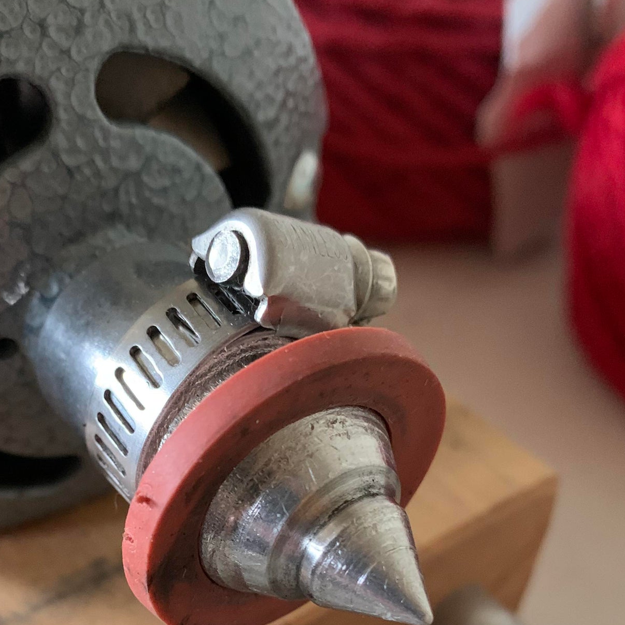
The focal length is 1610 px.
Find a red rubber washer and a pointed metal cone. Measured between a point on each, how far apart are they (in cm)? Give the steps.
Red rubber washer: at (238, 434), depth ≈ 16.1 cm
Pointed metal cone: at (318, 521), depth ≈ 16.6 cm
Gap in the image plane ≈ 1.2 cm
Depth gap = 16.6 − 16.1 = 0.5 cm
Total distance = √(gap in the image plane² + depth gap²) = √(1.2² + 0.5²) = 1.3 cm
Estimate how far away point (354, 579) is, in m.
0.165
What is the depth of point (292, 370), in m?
0.160
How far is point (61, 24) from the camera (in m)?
0.179
